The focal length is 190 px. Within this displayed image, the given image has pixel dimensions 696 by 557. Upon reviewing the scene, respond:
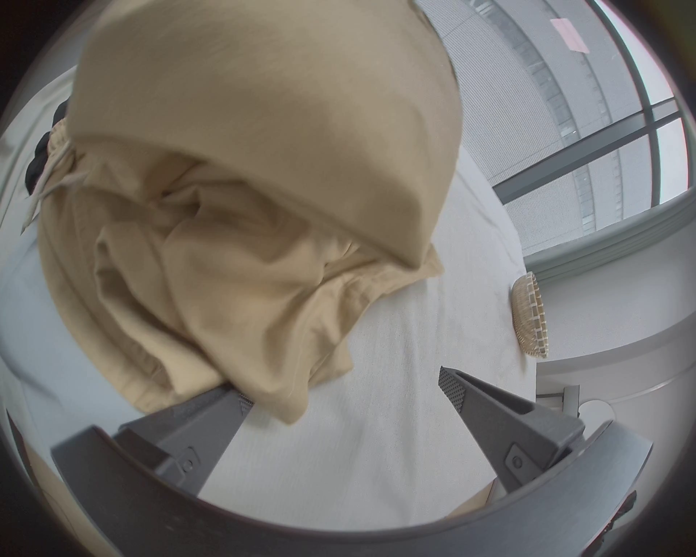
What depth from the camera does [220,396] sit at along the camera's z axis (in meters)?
0.057

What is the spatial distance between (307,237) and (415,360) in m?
0.169

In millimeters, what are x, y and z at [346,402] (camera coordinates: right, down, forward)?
(0, 93, 125)

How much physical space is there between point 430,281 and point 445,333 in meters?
0.070

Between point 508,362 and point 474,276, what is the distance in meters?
0.243

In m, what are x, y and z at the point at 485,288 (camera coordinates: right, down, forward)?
(0.289, 0.021, 0.336)

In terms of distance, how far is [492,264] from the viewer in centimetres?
40.7

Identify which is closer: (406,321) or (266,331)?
(266,331)

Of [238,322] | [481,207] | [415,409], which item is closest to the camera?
[238,322]

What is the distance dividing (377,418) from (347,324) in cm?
9.3

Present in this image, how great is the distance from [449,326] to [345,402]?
0.567 ft

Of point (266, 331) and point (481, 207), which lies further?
point (481, 207)

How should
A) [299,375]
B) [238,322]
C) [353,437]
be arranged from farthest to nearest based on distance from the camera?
[353,437]
[299,375]
[238,322]

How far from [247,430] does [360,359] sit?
95 mm

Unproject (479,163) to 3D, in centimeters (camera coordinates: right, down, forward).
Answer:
(90.5, -78.7, 98.3)

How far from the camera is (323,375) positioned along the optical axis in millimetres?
111

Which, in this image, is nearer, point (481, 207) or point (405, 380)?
point (405, 380)

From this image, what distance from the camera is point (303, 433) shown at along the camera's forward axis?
0.102 m

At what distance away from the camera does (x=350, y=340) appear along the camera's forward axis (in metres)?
0.142

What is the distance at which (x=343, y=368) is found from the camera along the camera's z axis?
0.124 m

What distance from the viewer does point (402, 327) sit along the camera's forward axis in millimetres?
177

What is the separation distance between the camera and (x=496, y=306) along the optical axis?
351 millimetres

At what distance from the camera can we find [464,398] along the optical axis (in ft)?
0.212
